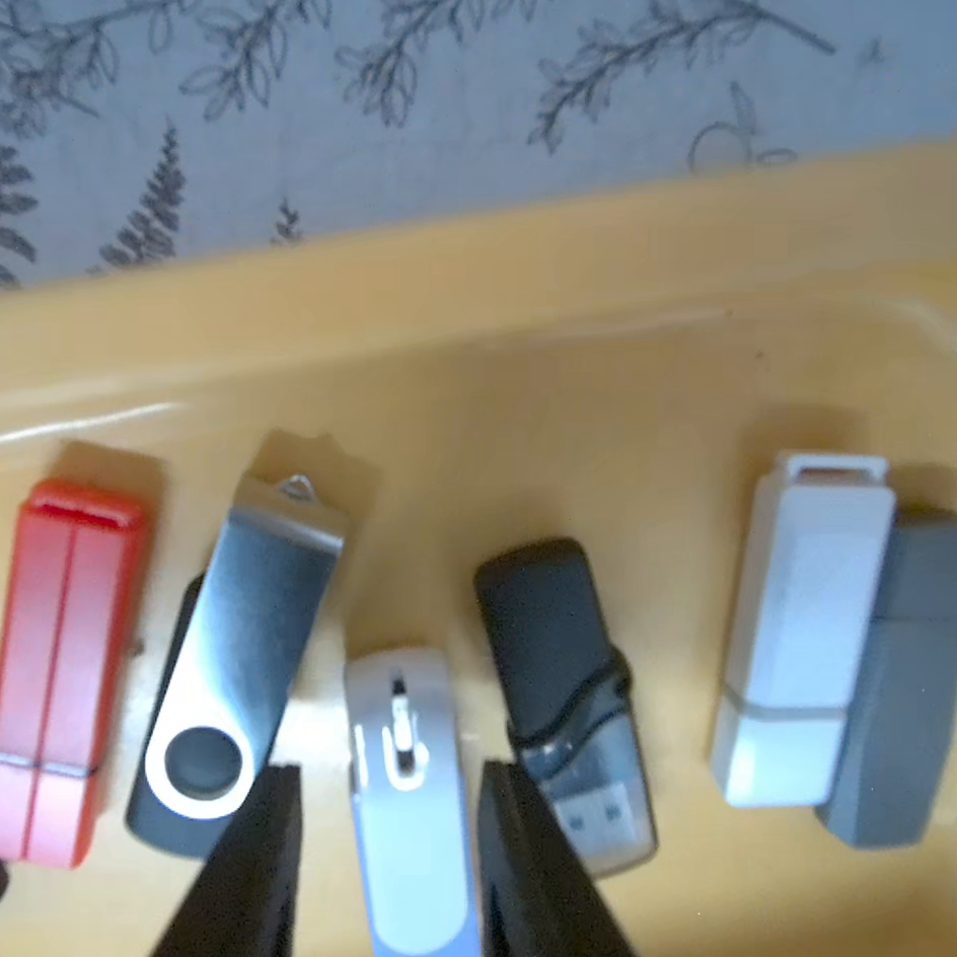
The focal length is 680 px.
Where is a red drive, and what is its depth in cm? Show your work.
Pixel: (61, 678)
Edges: (16, 861), (94, 486)
Size in pixels = √((94 − 16)² + (861 − 486)²) = 383 px
Actual size ≈ 5.7 cm
Distance = focal length × actual size ÷ size in pixels = 680 × 5.7 ÷ 383 = 10.1 cm
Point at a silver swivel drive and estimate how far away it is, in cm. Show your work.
Pixel: (243, 648)
Edges: (166, 851), (299, 476)
Size in pixels = √((299 − 166)² + (851 − 476)²) = 398 px
Actual size ≈ 5.7 cm
Distance = focal length × actual size ÷ size in pixels = 680 × 5.7 ÷ 398 = 9.7 cm
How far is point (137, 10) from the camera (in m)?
0.090
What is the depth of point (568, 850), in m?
0.075
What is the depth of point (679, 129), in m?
0.097
